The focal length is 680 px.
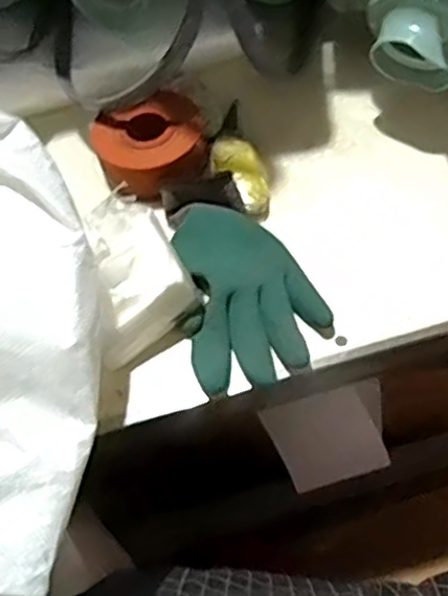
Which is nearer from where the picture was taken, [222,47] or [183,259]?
[183,259]

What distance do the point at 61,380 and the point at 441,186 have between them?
0.377m

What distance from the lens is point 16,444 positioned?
0.438 metres

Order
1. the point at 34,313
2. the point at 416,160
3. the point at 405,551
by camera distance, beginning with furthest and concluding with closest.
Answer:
the point at 405,551, the point at 416,160, the point at 34,313

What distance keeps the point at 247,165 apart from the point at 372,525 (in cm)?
60.9

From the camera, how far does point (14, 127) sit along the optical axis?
0.477m

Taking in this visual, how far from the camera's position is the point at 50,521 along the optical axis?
1.395 ft

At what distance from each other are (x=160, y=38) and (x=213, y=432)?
0.576 meters

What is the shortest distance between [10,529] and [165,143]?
1.092 ft

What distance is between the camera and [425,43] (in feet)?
1.808

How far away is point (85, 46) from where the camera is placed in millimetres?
677

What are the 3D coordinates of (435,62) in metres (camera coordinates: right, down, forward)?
(0.177, -0.197, 0.552)

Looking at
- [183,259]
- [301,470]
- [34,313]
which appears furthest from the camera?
[301,470]

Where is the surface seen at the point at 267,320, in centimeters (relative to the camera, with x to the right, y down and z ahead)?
(3.4, 1.7, 52.4)

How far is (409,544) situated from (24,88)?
0.778 m

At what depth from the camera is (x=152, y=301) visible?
19.88 inches

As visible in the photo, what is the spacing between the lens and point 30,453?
43.6cm

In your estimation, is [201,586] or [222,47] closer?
[201,586]

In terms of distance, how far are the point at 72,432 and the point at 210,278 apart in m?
0.165

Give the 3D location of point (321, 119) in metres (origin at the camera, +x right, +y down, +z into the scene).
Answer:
(0.095, -0.173, 0.649)

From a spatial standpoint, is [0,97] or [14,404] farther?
[0,97]

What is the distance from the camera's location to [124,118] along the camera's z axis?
61.9 centimetres

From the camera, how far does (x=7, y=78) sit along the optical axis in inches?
25.77
